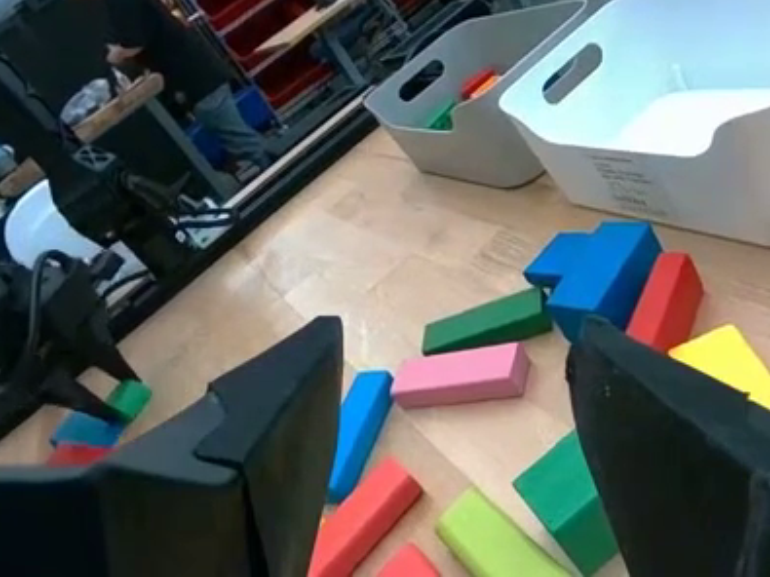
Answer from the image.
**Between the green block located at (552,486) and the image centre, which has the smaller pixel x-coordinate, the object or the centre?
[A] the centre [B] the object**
A

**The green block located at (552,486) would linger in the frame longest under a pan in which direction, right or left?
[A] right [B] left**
A

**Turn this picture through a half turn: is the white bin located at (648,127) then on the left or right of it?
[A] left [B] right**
A

